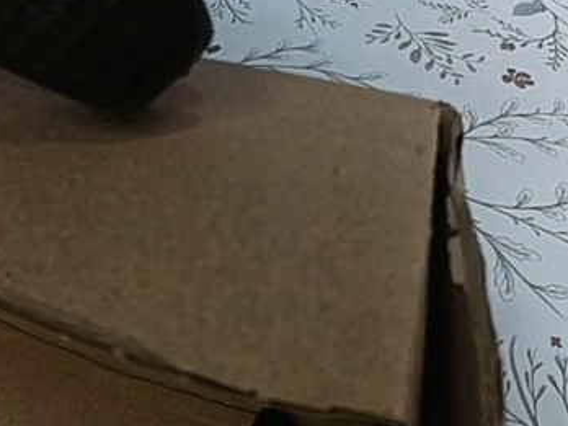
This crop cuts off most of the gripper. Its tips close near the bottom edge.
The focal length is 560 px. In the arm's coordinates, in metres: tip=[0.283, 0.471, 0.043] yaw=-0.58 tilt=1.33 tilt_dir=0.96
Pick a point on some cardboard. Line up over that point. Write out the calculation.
Cardboard: pixel (56, 227)
Spot straight below the gripper: (341, 421)
Offset right in the picture ≈ -0.037 m
Offset up in the picture ≈ -0.003 m
Picture right, in the arm's axes = (cos(yaw), sin(yaw)) = (cos(-0.58), sin(-0.58)) = (0.836, -0.548)
Picture up, in the arm's axes = (-sin(yaw), cos(yaw)) = (0.548, 0.836)
Move = offset right × picture right + offset up × picture up = -0.037 × (0.836, -0.548) + (-0.003) × (0.548, 0.836) = (-0.033, 0.018) m
Goal = tip + move = (0.283, 0.471) + (-0.033, 0.018) = (0.250, 0.489) m
Length of the move = √((-0.033)² + 0.018²) = 0.038 m
Lined up already (within 0.02 m)? 0.038 ≥ 0.02, so no
